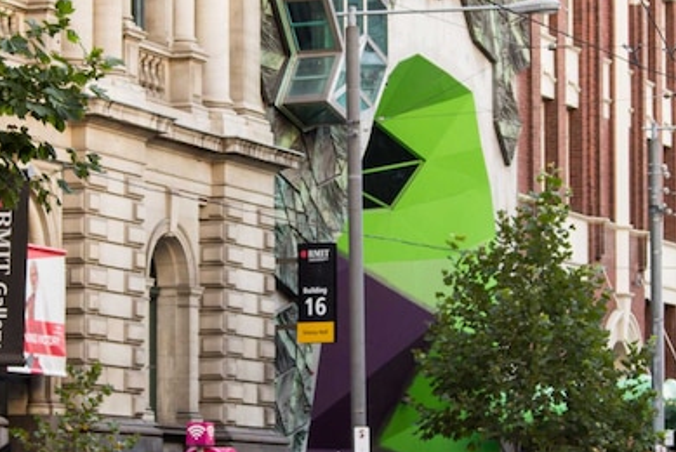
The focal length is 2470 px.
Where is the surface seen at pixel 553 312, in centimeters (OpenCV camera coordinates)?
(394, 157, 4513)

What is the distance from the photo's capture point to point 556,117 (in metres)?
62.2

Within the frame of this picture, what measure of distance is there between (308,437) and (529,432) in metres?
4.92

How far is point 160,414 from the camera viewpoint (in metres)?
40.9

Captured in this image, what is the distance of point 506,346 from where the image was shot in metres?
45.0

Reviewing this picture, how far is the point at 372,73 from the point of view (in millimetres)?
47598

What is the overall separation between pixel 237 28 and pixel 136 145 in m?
4.77

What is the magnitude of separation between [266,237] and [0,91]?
23.2 metres

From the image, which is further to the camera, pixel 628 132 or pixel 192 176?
pixel 628 132

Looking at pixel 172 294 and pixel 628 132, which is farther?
pixel 628 132

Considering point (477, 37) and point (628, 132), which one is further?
point (628, 132)

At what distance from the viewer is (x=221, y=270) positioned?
4170 centimetres

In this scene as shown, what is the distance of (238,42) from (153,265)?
14.9 ft

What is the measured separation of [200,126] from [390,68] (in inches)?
373

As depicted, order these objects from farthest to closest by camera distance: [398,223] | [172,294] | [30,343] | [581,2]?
1. [581,2]
2. [398,223]
3. [172,294]
4. [30,343]

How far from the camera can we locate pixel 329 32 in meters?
45.0

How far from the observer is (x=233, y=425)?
4188 centimetres

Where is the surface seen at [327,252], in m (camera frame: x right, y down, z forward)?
(-0.18, 0.45, 41.57)

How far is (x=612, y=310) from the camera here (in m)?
63.6

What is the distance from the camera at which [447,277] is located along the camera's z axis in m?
47.4

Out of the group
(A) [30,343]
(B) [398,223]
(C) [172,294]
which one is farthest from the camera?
(B) [398,223]

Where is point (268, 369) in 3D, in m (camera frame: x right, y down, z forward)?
(-1.22, 2.51, 43.28)

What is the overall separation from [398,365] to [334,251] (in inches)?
380
